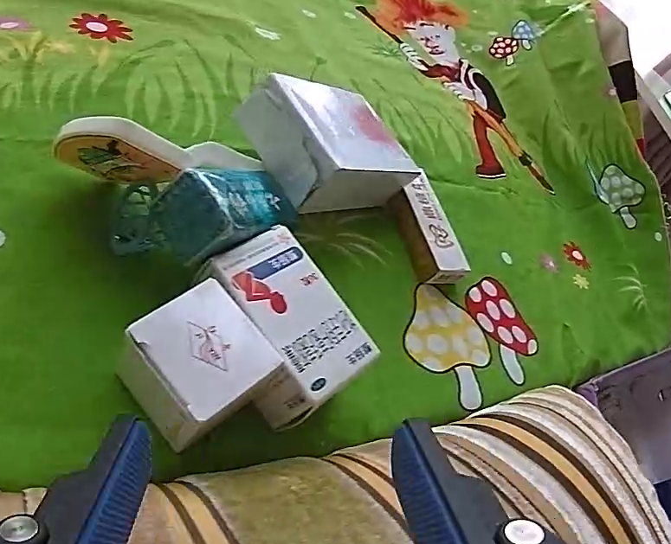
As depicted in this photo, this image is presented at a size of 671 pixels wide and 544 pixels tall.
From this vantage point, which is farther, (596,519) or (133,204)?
(133,204)

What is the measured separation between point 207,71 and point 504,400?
26.9cm

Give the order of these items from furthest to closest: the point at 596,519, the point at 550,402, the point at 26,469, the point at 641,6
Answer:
the point at 641,6 → the point at 550,402 → the point at 596,519 → the point at 26,469

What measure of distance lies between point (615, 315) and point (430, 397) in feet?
0.806

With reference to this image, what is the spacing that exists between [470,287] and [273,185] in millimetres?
151

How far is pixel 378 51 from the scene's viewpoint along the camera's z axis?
444mm

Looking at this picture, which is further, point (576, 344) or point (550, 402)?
point (576, 344)

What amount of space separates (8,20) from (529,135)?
462 mm

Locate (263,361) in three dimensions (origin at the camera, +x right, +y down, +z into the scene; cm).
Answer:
(-2.4, 3.1, 17.9)

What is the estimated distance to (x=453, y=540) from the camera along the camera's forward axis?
0.256ft

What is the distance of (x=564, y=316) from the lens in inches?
14.51

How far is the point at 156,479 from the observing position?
17.8cm

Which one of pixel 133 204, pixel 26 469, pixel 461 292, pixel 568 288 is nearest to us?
pixel 26 469

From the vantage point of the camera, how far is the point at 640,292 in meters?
0.444

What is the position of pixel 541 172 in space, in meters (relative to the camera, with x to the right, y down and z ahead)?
(0.200, -0.095, 0.483)

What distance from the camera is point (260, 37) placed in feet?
1.188

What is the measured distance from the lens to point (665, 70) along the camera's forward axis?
0.874 meters

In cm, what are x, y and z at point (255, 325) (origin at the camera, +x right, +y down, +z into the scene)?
(-2.8, 1.9, 18.5)

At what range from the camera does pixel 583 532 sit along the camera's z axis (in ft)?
0.560

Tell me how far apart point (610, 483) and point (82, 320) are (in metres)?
0.239

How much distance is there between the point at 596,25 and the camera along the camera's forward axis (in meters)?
0.508

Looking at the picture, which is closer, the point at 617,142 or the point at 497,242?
the point at 497,242

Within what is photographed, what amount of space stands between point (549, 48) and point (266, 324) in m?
0.503
